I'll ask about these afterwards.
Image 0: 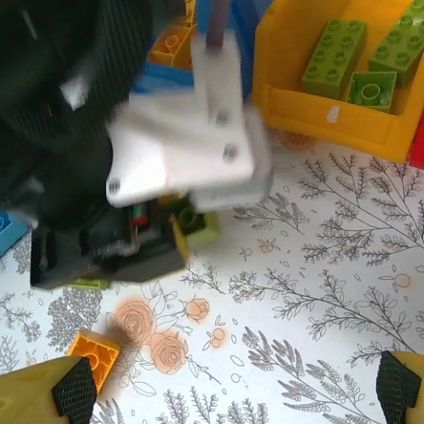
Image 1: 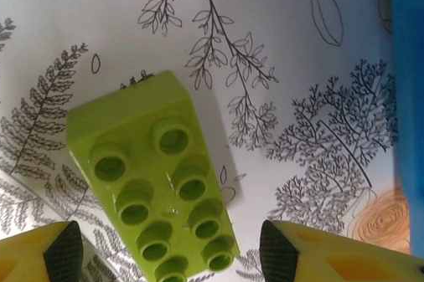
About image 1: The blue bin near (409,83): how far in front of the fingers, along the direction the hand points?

0.3 in

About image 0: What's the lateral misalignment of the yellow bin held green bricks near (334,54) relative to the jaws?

right: 3.2 in

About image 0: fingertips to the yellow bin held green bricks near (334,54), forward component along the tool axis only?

9.9 in

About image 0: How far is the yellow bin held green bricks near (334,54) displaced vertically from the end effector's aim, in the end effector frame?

up: 2.9 in

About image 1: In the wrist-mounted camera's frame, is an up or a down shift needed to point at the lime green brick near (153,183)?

up

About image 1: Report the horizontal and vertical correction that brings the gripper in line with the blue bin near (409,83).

right: 2.4 in, up: 1.7 in

